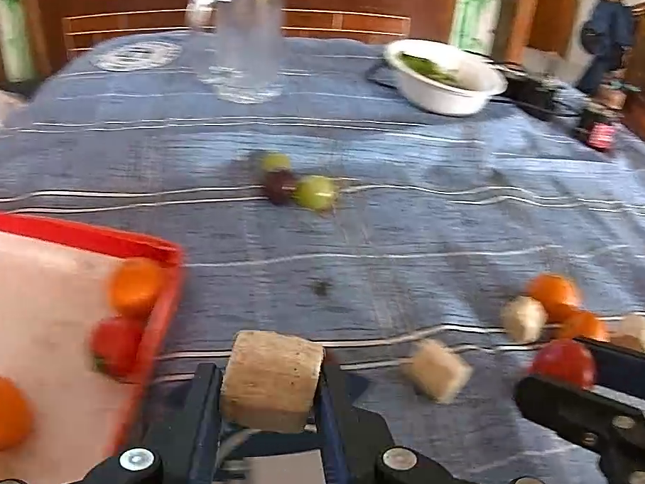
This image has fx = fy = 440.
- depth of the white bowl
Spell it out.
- Forty-nine centimetres
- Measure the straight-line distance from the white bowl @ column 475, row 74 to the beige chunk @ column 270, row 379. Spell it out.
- Fifty-four centimetres
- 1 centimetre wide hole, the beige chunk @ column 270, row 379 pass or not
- No
